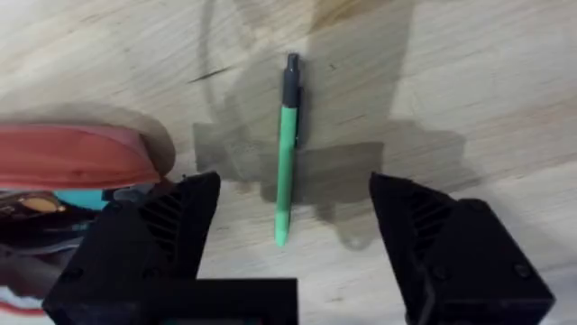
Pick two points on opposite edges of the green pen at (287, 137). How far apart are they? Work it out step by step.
True span ~ 14.5 cm
Endpoints: (280, 246), (294, 53)
Span in the image = sqrt((294 - 280)**2 + (246 - 53)**2) = 194 px
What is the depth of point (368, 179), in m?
0.239
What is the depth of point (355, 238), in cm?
25.9
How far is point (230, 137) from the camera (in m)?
0.238
